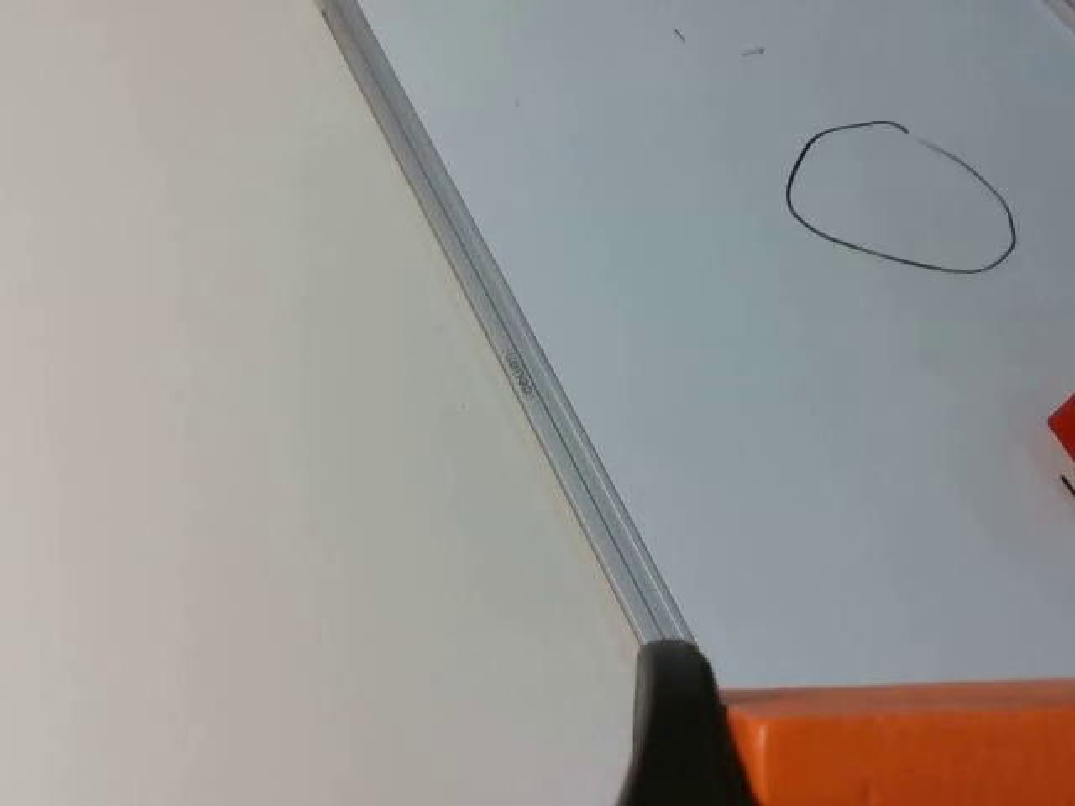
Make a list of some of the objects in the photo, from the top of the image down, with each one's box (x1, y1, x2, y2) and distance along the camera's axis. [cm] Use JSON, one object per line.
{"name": "whiteboard", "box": [361, 0, 1075, 685], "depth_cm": 41.7}
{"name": "red block", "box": [722, 680, 1075, 806], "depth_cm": 8.9}

